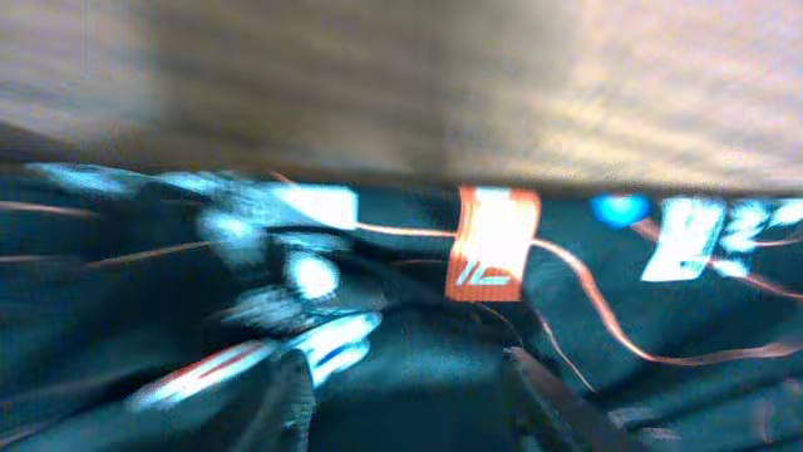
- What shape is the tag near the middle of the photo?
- It is roughly rectangular.
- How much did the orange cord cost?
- Can't tell from the photo.
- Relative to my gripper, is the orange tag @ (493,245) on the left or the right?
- Right
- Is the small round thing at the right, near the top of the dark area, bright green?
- No, it's blue.
